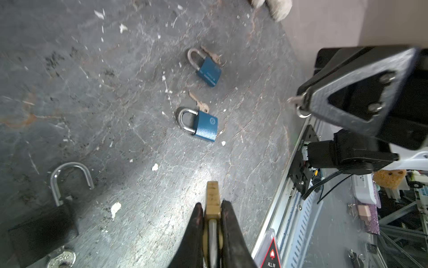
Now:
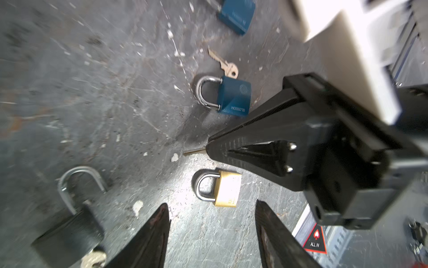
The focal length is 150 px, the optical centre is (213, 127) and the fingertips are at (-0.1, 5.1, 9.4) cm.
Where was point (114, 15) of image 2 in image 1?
[127, 59]
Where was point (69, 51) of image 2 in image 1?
[89, 76]
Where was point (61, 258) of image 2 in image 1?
[30, 250]
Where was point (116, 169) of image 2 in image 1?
[103, 170]
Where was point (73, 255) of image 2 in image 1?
[43, 248]
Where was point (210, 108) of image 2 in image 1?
[187, 132]
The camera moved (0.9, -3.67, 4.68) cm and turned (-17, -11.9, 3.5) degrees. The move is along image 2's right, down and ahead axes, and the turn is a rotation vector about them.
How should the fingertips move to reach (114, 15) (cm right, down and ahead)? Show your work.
Match in image 1: (127, 59)
Lens distortion: small
Without the rotation = (127, 59) rotated by (17, 11.9, -3.5) degrees = (147, 12)
Parallax in x = 147 - 114 = 33 px
Pixels from centre = 147 - 213 = -66 px
Depth = (focal length * move right - pixels from centre * move ahead) / parallax = (150 * 0.9 - (-66) * 4.68) / 33 = (135 - (-308.88)) / 33 = 443.88 / 33 = 13.5 cm
Right of the camera ~ -9.0 cm
Down from the camera ~ -9.4 cm
Offset = (right, down, depth) - fingertips = (-9.0, -9.4, 13.5) - (-0.1, 5.1, 9.4) = (-8.9, -14.5, 4.1) cm
Between the fingers? no
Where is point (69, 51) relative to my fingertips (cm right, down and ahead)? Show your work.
Match in image 1: (89, 76)
Lens distortion: small
Without the rotation = (89, 76) rotated by (17, 11.9, -3.5) degrees = (118, 39)
Parallax in x = 118 - 69 = 49 px
Pixels from centre = 118 - 213 = -95 px
Depth = (focal length * move right - pixels from centre * move ahead) / parallax = (150 * 0.9 - (-95) * 4.68) / 49 = (135 - (-444.6)) / 49 = 579.6 / 49 = 11.8 cm
Right of the camera ~ -11.4 cm
Down from the camera ~ -5.6 cm
Offset = (right, down, depth) - fingertips = (-11.4, -5.6, 11.8) - (-0.1, 5.1, 9.4) = (-11.3, -10.7, 2.4) cm
Between the fingers? no
